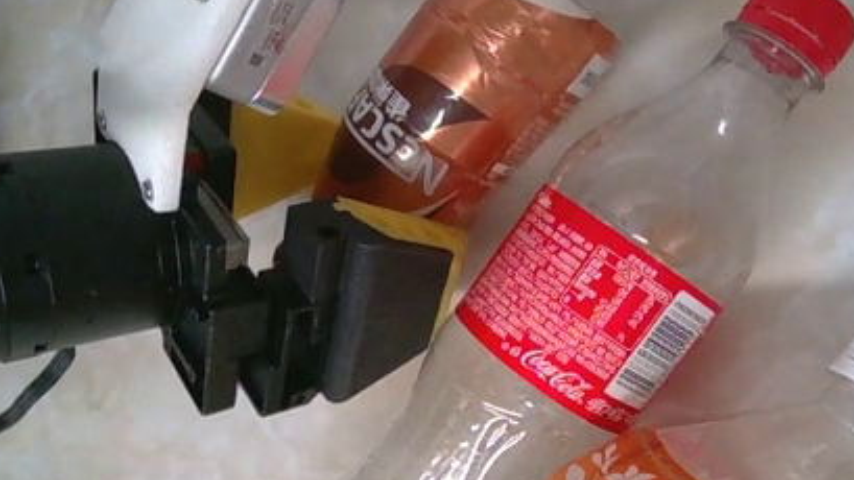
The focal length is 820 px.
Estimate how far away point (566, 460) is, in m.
0.224
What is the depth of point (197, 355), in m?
0.231
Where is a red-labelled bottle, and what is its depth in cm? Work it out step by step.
Location: (631, 249)
Endpoints: (485, 272), (646, 404)
Span in the image = sqrt((646 - 485)^2 + (404 - 272)^2) = 208 px
Actual span ≈ 5.7 cm
Distance = focal length * actual span / span in the image = 820 * 5.7 / 208 = 22.5 cm
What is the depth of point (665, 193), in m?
0.216
